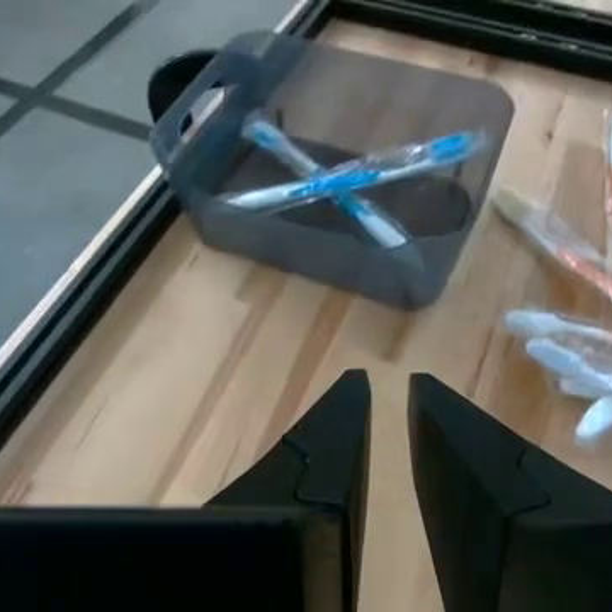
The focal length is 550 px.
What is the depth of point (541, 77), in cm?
48.1
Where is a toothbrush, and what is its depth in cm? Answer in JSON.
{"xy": [395, 164], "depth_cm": 35.9}
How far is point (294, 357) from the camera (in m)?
0.330
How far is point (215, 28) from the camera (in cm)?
207.6
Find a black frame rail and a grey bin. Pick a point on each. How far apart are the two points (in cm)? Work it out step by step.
Black frame rail: pixel (611, 48), depth ≈ 48.2 cm
Grey bin: pixel (354, 102), depth ≈ 40.6 cm
Difference in the image plane ≈ 24.2 cm
Depth difference = 48.2 - 40.6 = 7.6 cm
Distance = √(difference in the image plane² + depth difference²) = √(24.2² + 7.6²) = 25.4 cm
